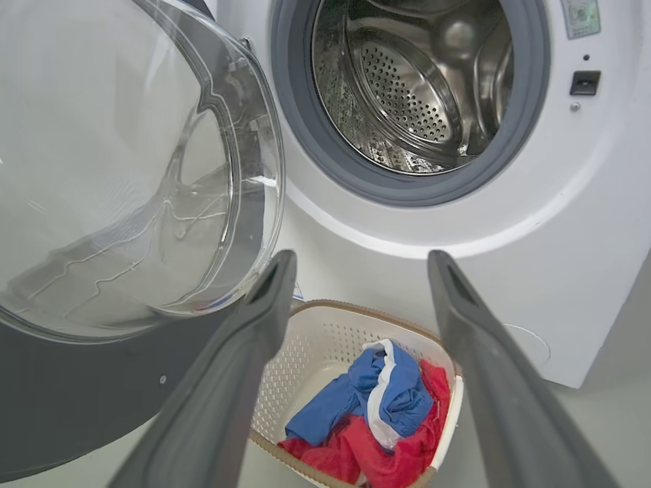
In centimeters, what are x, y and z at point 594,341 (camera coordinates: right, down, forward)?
(37.0, 13.5, 42.6)

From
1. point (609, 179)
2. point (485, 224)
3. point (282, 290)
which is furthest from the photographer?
point (485, 224)

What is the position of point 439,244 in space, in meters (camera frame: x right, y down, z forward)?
(0.167, 0.001, 0.480)

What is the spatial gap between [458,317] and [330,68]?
0.762 m

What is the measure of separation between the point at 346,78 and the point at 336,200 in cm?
39.7

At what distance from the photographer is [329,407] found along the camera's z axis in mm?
503

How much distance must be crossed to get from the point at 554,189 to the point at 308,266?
43.6 centimetres

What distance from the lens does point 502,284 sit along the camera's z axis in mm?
445

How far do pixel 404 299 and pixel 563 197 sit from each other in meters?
0.300

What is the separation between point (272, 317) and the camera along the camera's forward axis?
8.7cm

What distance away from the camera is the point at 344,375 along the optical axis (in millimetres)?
583

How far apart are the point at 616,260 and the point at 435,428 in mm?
302

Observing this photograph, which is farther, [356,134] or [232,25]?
[356,134]

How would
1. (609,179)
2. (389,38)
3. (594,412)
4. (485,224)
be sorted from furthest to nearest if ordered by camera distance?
(389,38) → (594,412) → (485,224) → (609,179)

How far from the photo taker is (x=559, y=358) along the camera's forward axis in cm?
47.5

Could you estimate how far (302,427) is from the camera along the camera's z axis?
1.657 feet

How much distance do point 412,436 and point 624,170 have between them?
0.383 m

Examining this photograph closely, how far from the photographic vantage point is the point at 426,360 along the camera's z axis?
0.516m

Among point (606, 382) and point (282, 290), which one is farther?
point (606, 382)

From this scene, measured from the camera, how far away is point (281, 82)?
471 mm

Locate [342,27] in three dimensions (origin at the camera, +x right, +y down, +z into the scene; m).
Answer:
(0.035, -0.476, 0.726)

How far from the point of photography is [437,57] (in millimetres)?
674

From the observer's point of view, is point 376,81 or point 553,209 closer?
point 553,209
